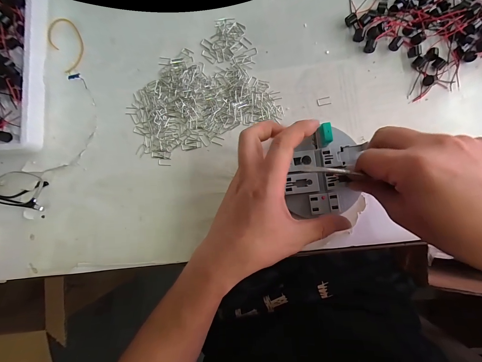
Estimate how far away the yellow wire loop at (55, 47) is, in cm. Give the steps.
Endpoints: (53, 20), (78, 66)
Real size ≈ 6.7 cm
Apparent size = √((78 − 53)² + (66 − 20)²) = 52 px
Focal length ≈ 230 px
Depth = focal length × real size / apparent size = 230 × 6.7 / 52 = 29.6 cm
